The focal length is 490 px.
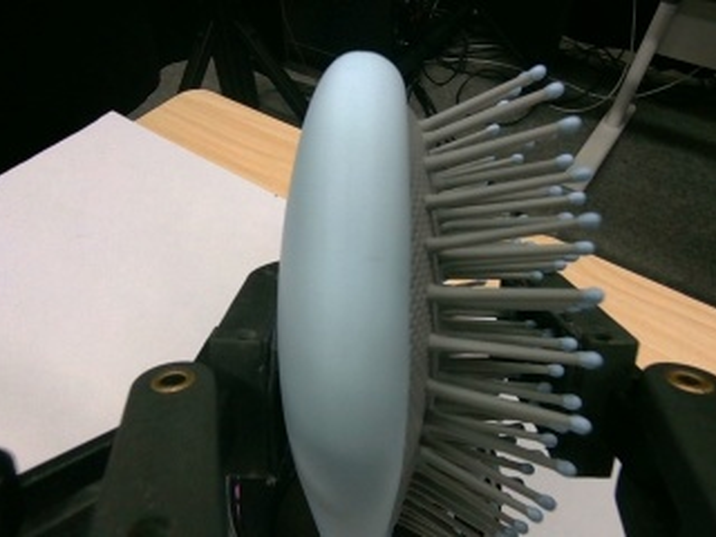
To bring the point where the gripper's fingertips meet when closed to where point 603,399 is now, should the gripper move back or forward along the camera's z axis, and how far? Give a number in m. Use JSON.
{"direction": "back", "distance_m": 0.037}

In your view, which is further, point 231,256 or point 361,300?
point 231,256

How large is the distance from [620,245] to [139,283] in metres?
1.182

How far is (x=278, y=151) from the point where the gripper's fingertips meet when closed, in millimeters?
359

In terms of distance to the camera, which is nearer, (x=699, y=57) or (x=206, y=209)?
(x=206, y=209)

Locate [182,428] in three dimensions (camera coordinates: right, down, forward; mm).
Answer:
(-21, 19, 58)

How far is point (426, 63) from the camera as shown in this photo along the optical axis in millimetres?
1669

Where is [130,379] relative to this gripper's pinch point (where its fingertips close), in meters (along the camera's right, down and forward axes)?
(-0.140, 0.058, 0.168)

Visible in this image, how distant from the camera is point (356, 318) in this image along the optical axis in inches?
2.26

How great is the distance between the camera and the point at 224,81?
1417 millimetres

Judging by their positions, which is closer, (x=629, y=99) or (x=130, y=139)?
(x=130, y=139)

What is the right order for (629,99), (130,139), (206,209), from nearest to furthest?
(206,209) → (130,139) → (629,99)

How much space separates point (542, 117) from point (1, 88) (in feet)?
4.533

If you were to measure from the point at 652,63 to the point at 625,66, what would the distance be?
8.2cm

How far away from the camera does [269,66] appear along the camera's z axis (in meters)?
1.315

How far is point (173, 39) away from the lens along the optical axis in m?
1.443

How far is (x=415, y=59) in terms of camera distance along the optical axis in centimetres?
154.0

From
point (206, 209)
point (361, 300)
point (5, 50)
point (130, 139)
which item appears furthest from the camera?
point (5, 50)

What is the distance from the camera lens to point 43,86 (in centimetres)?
93.3

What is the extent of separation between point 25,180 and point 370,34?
1.253 m

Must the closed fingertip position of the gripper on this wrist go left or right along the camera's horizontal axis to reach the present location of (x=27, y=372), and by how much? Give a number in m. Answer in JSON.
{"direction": "left", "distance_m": 0.201}

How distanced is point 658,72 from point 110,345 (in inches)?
72.74

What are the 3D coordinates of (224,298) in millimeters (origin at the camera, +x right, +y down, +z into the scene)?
(-86, 20, 315)

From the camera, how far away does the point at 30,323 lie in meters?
0.303

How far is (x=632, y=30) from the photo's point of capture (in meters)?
1.453

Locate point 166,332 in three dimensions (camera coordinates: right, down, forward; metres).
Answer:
(-0.118, 0.039, 0.299)

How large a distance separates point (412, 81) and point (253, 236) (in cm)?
137.9
